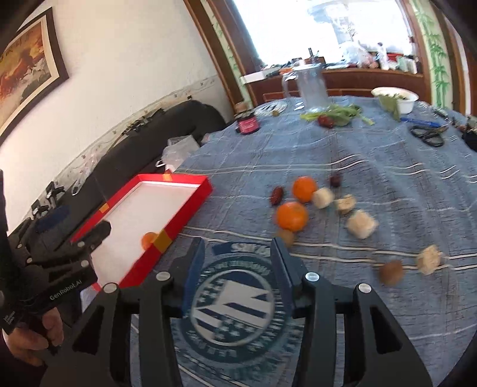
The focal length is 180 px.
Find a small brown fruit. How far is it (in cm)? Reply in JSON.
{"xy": [277, 194], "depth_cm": 24.0}
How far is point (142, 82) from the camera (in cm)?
108.3
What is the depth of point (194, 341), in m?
0.130
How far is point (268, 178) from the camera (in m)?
0.294
